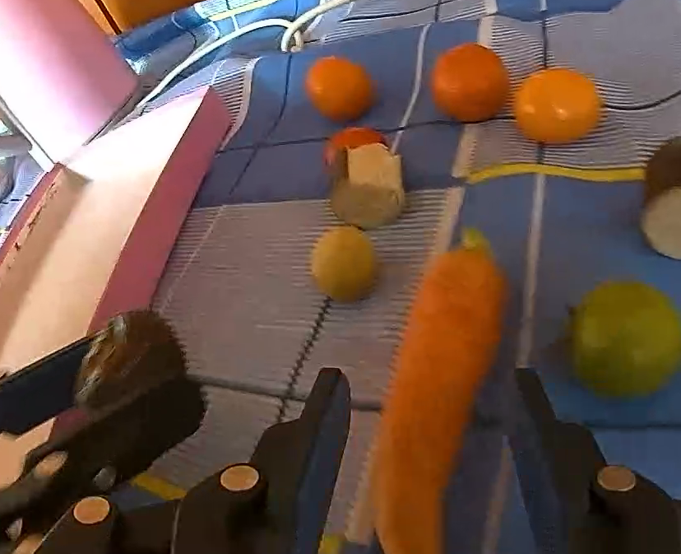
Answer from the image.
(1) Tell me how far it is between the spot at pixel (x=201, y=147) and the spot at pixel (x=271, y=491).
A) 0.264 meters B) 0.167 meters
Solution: A
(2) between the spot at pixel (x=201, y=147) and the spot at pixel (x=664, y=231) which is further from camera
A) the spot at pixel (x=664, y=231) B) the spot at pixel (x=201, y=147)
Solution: B
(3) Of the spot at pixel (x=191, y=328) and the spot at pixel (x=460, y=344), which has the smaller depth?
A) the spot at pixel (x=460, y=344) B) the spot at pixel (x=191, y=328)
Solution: A
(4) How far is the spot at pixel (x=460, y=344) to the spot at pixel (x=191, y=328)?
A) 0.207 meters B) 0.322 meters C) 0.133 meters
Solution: C
